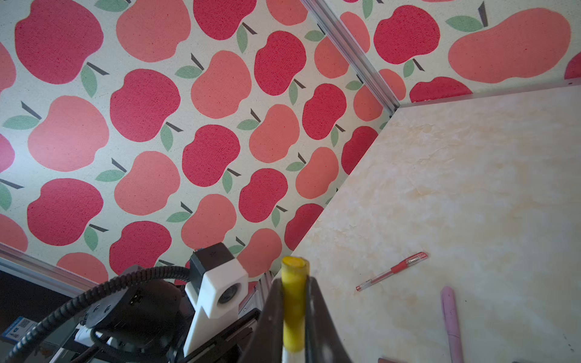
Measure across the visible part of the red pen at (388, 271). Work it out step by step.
True size ~ 15.1 cm
Edge pixels: (355, 289), (426, 253)
Size in pixels = sqrt((426 - 355)**2 + (289 - 253)**2) = 80 px
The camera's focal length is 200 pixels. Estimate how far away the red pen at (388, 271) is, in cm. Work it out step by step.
Distance = focal length * true size / size in pixels = 200 * 15.1 / 80 = 37.8 cm
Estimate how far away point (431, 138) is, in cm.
51.1
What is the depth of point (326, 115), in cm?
70.6
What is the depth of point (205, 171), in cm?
62.0
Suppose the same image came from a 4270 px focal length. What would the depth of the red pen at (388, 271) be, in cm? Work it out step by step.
Distance = focal length * true size / size in pixels = 4270 * 15.1 / 80 = 806.0 cm
